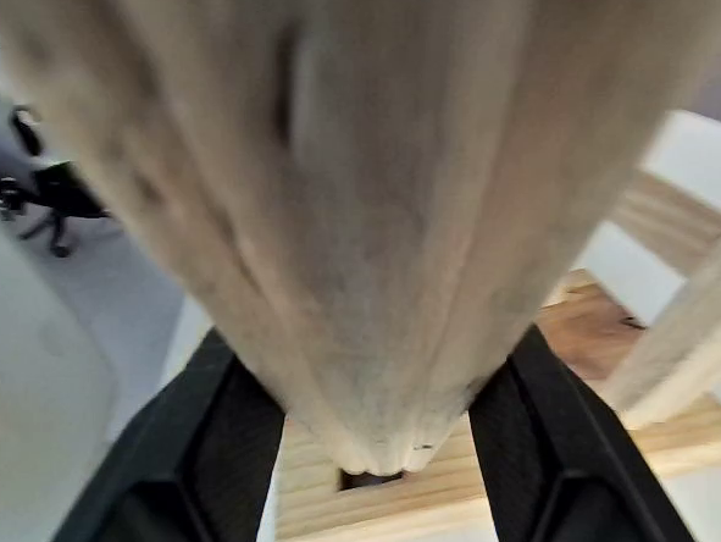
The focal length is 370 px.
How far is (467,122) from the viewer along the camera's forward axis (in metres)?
0.036

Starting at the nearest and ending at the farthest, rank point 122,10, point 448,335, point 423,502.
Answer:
1. point 122,10
2. point 448,335
3. point 423,502

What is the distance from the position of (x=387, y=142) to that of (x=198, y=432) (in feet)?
0.165

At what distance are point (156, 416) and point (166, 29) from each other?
53 millimetres

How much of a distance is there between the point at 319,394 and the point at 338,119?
4.8 cm

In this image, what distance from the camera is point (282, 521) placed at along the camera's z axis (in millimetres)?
156

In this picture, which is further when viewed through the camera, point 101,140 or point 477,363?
point 477,363

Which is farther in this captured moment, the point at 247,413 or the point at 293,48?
the point at 247,413

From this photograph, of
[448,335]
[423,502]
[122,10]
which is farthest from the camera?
[423,502]

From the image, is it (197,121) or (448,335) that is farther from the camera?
(448,335)

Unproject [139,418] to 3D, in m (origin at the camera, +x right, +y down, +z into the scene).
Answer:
(-0.036, 0.024, 0.059)

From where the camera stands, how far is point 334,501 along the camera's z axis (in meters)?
0.154

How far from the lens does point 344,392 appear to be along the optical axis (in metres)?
0.065

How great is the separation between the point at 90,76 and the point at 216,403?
0.046 m

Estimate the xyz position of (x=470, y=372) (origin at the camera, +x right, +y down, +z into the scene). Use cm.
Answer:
(2.0, 1.8, 6.5)

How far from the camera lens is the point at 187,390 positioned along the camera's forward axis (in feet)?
0.201

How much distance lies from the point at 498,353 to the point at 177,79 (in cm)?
5.8

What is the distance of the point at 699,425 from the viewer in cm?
16.8

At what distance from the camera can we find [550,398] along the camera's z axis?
6.0 cm

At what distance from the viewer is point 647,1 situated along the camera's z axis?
30 mm

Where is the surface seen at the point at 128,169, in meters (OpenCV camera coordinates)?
(-0.025, -0.011, 0.040)

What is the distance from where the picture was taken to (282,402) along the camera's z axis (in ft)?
0.245

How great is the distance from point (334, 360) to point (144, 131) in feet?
0.131
